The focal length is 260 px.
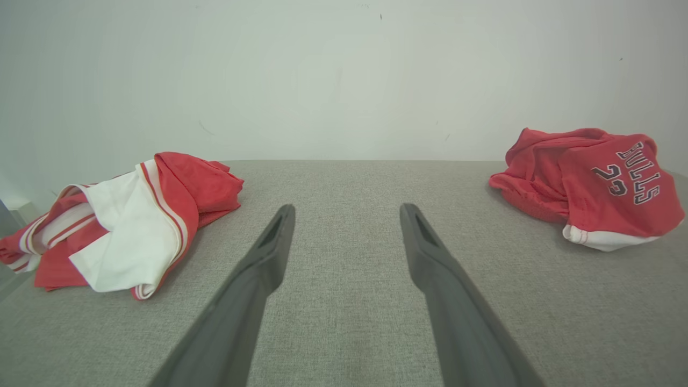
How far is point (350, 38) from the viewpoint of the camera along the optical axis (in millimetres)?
536

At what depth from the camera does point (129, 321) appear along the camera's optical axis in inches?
8.12

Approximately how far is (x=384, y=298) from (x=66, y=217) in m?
0.338

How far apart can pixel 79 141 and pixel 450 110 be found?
3.040 feet

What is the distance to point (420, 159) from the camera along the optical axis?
670 millimetres

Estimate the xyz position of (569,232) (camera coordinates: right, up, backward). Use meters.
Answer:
(0.234, -0.029, -0.262)

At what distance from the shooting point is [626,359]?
18.1 centimetres

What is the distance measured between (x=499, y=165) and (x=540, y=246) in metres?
0.243

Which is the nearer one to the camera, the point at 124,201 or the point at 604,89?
the point at 124,201

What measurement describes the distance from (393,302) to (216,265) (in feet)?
0.568

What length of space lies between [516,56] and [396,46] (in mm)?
271

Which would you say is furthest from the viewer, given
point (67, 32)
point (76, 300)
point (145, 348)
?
point (67, 32)

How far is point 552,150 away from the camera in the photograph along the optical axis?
0.323 metres

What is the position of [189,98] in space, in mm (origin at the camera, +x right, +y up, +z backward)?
(-356, 244, -585)

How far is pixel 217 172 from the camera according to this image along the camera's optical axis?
304 millimetres

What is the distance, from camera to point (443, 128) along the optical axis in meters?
0.632

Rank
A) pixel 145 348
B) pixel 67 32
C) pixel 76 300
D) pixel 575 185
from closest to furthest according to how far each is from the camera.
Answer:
pixel 145 348 < pixel 76 300 < pixel 575 185 < pixel 67 32

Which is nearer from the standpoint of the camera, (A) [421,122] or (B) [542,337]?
(B) [542,337]

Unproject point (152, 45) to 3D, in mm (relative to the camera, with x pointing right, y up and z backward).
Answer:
(-408, 339, -531)

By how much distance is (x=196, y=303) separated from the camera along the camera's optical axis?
22.0cm

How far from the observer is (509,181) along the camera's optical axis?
330 mm

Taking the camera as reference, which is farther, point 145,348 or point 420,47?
point 420,47

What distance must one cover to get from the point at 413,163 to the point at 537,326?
0.323 metres
